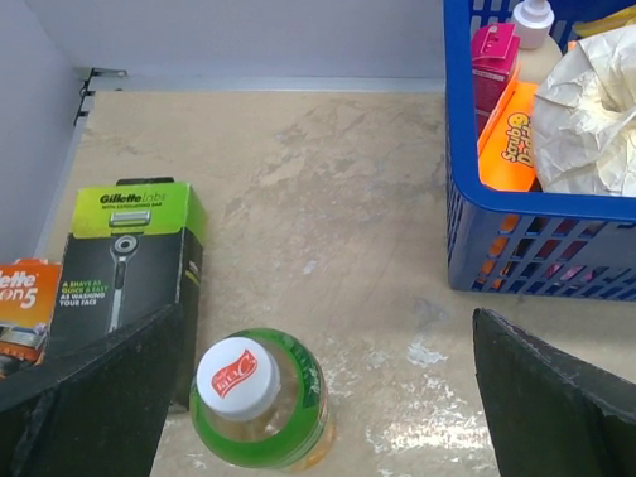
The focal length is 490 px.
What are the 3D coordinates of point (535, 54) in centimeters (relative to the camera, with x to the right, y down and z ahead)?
(16.6, -14.0, 36.1)

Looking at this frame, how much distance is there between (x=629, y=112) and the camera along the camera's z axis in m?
0.24

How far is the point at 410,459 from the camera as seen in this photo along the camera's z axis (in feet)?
1.21

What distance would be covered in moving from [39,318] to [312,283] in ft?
0.73

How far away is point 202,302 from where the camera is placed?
1.429ft

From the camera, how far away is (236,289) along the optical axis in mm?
439

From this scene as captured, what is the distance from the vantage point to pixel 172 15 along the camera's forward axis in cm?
50.8

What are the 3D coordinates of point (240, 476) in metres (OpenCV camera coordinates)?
(-0.058, 0.178, 0.372)

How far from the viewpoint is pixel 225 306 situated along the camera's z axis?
433 mm

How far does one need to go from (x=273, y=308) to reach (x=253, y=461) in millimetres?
215

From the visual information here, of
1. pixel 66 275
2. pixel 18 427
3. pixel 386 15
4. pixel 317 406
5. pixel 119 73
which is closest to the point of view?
pixel 18 427

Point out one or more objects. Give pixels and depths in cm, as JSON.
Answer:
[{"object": "green bottle", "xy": [258, 396], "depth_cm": 18.6}]

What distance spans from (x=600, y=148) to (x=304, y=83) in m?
0.37

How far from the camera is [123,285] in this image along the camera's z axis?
1.279 ft

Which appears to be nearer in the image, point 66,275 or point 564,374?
point 564,374

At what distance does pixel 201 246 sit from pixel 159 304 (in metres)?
0.07

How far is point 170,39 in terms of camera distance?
53.4 cm

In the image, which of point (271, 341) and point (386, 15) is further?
point (386, 15)
